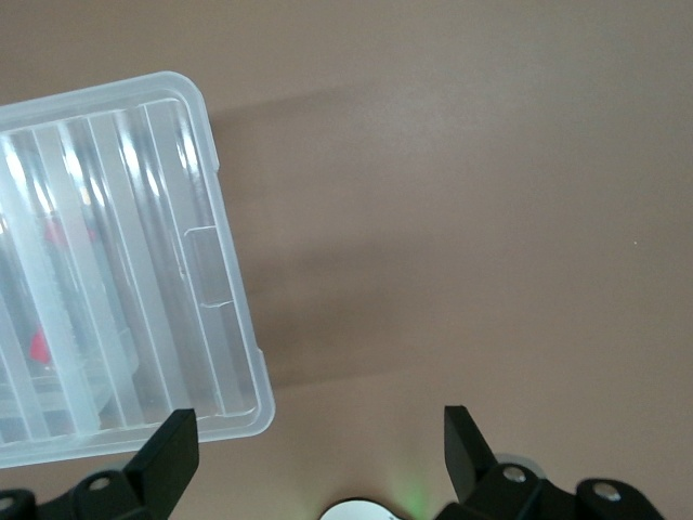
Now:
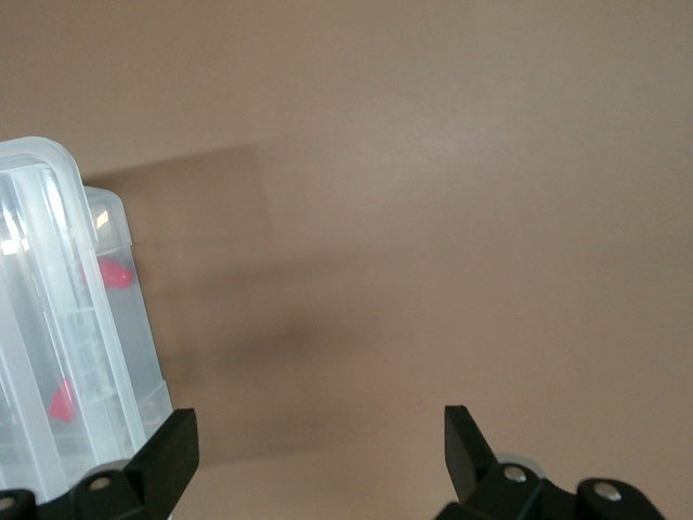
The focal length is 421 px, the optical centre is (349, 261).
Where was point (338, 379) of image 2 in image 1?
[283, 334]
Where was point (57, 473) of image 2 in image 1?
[36, 407]
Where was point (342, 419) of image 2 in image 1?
[289, 370]
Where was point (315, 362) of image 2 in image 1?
[263, 319]
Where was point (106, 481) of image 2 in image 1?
on the gripper
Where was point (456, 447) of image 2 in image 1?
on the gripper
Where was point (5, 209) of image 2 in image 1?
out of view
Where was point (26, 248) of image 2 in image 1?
out of view
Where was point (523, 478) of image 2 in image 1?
on the gripper
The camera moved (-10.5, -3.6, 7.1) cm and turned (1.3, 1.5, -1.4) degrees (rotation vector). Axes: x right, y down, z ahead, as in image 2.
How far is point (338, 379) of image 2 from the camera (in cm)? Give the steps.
Same point in image 1: (283, 334)
Lens distortion: small
Without the rotation = (283, 334) rotated by (-1.3, -1.5, 1.4) degrees = (269, 342)
Parallax in x = 269 - 338 = -69 px
Pixels from centre = 269 - 349 = -80 px
Depth = (focal length · move right - pixels from centre · move ahead) / parallax = (421 · (-10.5) - (-80) · 7.1) / (-69) = (-4420.5 - (-568)) / (-69) = -3852.5 / (-69) = 55.8 cm
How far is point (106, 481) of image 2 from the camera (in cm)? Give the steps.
Same point in image 1: it moves with the camera, so can't triangulate
Estimated depth ≈ 10.5 cm
